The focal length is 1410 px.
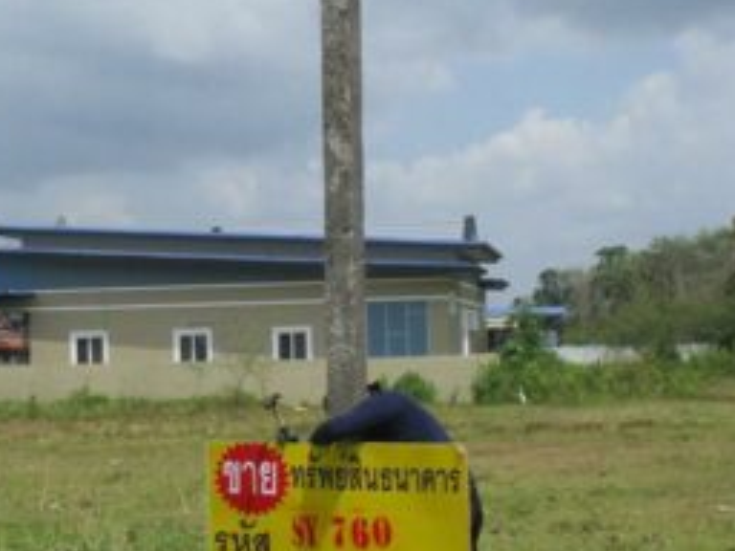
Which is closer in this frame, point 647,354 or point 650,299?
point 647,354

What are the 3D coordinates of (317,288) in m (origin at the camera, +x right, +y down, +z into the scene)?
(-1.37, 0.36, 38.20)

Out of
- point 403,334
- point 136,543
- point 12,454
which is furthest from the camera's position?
point 403,334

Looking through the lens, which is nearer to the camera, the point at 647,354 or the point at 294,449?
the point at 294,449

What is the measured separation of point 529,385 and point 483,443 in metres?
11.3

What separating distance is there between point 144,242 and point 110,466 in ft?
69.9

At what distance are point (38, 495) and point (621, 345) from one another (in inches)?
1762

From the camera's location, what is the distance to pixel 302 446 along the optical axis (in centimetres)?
594

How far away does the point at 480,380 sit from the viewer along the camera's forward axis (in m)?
33.6

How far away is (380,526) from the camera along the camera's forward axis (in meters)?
5.71

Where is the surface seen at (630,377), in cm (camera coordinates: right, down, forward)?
(645, 252, 3489)

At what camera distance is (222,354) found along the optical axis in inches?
1501

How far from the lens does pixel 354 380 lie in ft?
21.2

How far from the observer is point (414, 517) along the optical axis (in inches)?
221

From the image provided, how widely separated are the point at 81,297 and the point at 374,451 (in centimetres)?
3402

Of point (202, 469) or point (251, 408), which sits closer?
point (202, 469)

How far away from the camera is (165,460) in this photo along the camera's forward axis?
19.0 meters

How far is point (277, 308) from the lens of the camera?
126ft

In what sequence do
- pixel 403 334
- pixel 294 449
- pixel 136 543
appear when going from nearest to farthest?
pixel 294 449
pixel 136 543
pixel 403 334

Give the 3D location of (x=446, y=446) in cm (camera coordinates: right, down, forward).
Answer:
(32, 69, 567)

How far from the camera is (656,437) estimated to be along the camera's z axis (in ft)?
71.0

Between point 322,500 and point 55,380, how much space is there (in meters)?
30.6

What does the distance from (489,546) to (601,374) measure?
81.0ft
